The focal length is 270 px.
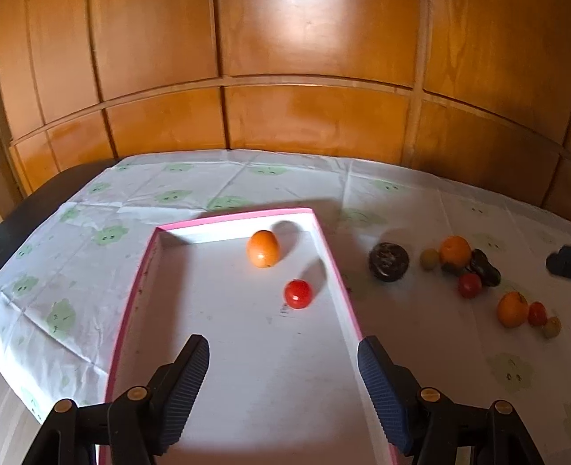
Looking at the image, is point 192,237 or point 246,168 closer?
point 192,237

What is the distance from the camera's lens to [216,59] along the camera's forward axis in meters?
0.468

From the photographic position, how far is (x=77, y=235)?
35.1 centimetres

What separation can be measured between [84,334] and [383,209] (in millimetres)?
401

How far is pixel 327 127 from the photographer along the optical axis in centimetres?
51.0

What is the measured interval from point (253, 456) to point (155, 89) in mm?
692

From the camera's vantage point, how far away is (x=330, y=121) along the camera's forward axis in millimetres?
500

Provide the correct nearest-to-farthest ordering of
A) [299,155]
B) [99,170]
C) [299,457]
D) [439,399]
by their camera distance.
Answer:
[439,399] → [299,457] → [299,155] → [99,170]

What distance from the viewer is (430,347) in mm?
198

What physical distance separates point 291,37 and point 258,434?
57.0cm

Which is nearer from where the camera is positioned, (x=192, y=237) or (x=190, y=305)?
(x=190, y=305)

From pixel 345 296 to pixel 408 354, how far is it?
7.6cm

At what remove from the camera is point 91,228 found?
364mm

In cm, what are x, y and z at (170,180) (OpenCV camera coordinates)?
(-20.8, -10.0, 46.1)

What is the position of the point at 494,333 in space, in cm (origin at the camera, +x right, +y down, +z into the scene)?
(21.6, 9.5, 20.4)

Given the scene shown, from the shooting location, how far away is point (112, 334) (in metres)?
0.209

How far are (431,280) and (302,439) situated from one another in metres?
0.210

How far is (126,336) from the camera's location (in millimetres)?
186

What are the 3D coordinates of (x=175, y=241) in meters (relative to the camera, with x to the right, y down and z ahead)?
(-0.130, 0.009, 0.306)

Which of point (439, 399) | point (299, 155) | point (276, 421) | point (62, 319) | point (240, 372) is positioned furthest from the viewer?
point (299, 155)

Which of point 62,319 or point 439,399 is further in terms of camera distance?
point 62,319

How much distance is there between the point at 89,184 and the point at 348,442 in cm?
67.5

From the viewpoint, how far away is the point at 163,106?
55.3 cm
